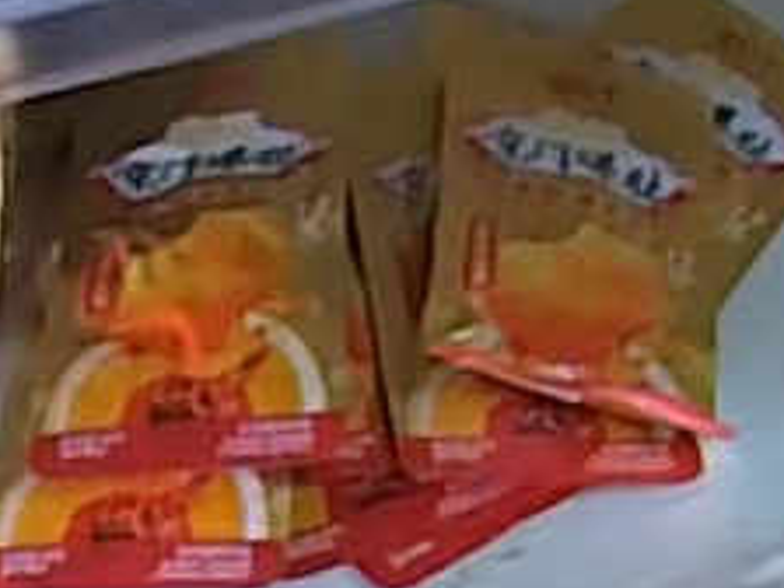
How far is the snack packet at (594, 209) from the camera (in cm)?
54.0
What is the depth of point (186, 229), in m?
0.511
